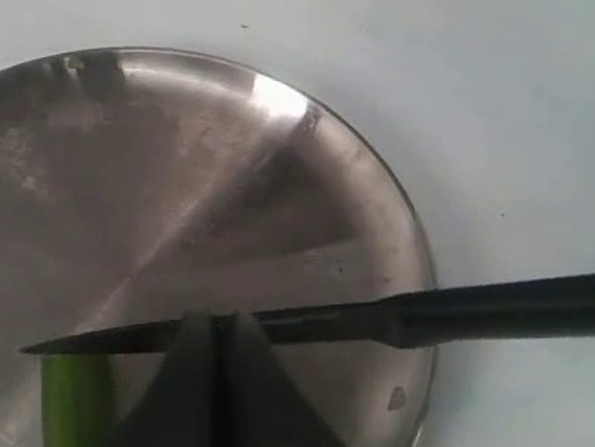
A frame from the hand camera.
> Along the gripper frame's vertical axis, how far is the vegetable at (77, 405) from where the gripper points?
Down 8.9 centimetres.
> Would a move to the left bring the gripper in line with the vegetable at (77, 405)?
Yep.
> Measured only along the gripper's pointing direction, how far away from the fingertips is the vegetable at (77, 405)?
10.2 centimetres.
